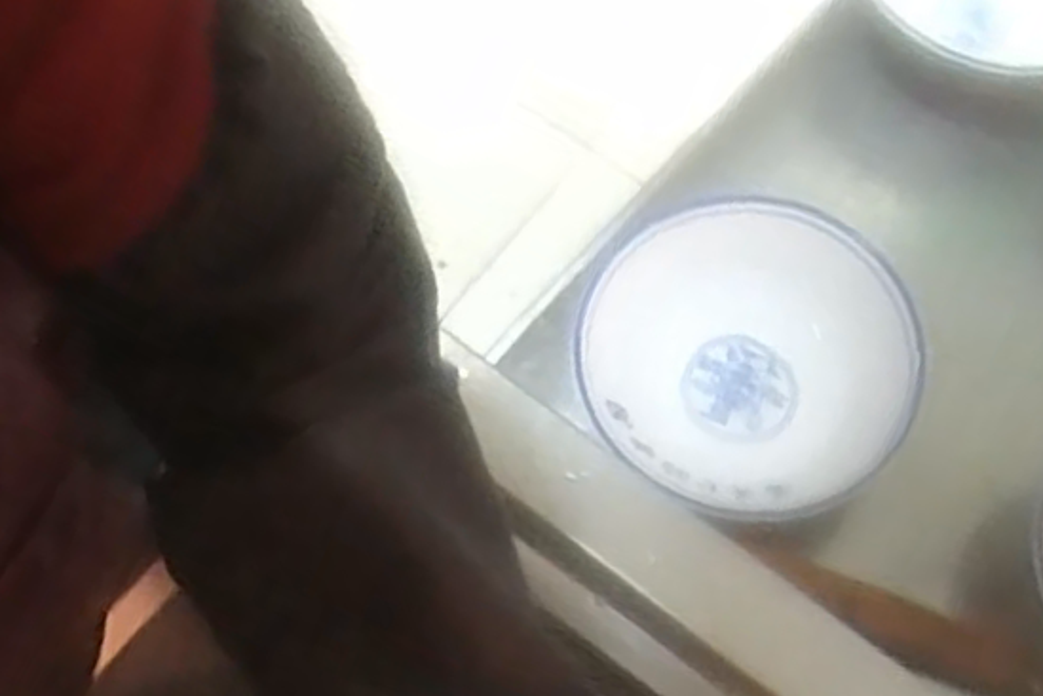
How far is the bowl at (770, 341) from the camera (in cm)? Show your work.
Opposite edges: (574, 359), (923, 359)
Physical span ≈ 21.9 cm
Span in pixels = 923 - 574 = 349 px
Focal length ≈ 1180 px
Depth = focal length * physical span / span in pixels = 1180 * 21.9 / 349 = 74.0 cm
